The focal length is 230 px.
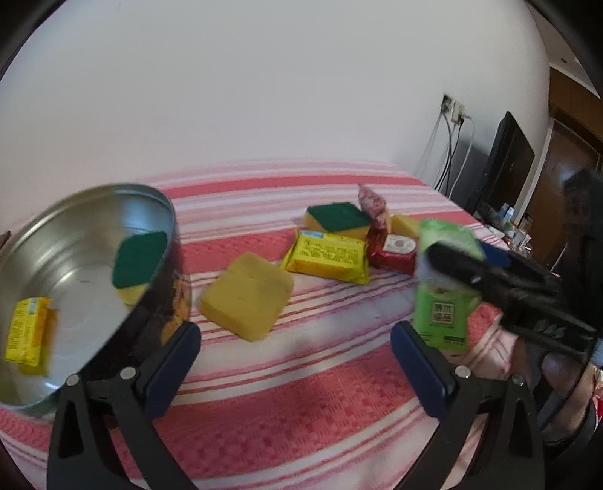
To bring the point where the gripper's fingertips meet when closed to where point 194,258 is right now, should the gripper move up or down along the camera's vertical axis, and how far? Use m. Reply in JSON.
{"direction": "up", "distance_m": 0.033}

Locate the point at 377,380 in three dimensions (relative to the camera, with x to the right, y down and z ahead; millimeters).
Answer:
(61, 93, 147)

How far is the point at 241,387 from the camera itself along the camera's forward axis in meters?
0.134

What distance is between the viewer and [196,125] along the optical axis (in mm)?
363

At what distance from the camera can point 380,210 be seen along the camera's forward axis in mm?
247

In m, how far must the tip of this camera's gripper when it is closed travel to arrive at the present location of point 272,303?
0.044

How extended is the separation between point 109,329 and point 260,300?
0.139 m

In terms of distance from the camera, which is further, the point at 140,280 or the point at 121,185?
the point at 121,185

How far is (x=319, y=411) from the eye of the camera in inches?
5.01

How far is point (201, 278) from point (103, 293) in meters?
0.108

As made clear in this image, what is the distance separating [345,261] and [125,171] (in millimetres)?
447

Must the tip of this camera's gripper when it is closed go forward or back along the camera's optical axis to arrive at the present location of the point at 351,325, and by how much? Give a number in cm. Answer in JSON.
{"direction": "forward", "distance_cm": 5.4}

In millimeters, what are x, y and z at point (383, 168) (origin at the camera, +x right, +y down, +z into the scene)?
(232, -232, 556)

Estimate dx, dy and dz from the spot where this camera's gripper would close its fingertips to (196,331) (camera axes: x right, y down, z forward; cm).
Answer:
(-4.7, 0.1, -3.1)

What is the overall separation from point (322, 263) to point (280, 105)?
0.375 meters

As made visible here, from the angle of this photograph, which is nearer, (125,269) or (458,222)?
(125,269)

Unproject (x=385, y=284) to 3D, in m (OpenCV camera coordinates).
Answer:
(0.092, 0.029, 0.227)

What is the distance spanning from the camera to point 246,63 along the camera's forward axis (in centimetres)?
31.7

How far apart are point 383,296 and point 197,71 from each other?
0.463 meters

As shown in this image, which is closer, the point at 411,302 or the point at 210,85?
the point at 411,302

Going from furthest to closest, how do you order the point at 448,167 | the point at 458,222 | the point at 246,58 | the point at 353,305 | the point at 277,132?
the point at 448,167
the point at 277,132
the point at 458,222
the point at 246,58
the point at 353,305

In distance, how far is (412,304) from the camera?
0.209m

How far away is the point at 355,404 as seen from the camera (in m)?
0.132

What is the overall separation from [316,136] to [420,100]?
391 mm

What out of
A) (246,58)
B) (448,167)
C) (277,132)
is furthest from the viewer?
(448,167)

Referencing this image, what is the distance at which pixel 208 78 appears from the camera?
311mm

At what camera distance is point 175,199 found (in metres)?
0.309
